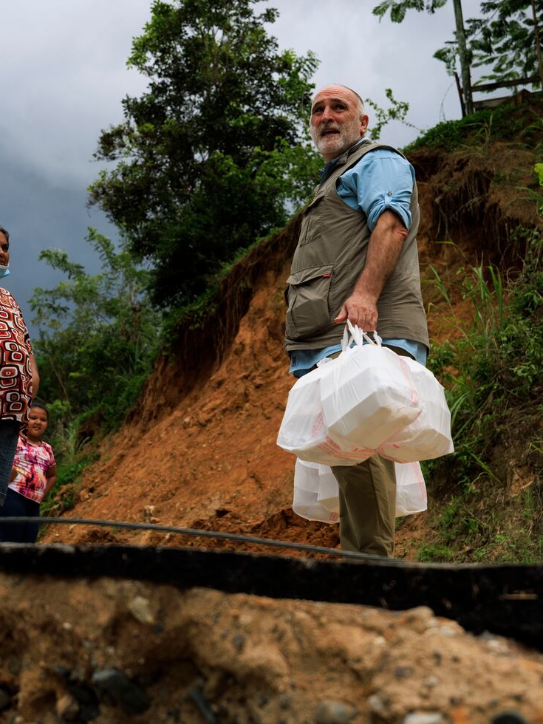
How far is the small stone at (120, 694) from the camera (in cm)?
159.5
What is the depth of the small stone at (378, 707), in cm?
128.7
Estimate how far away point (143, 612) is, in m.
1.64
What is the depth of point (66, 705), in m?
1.65
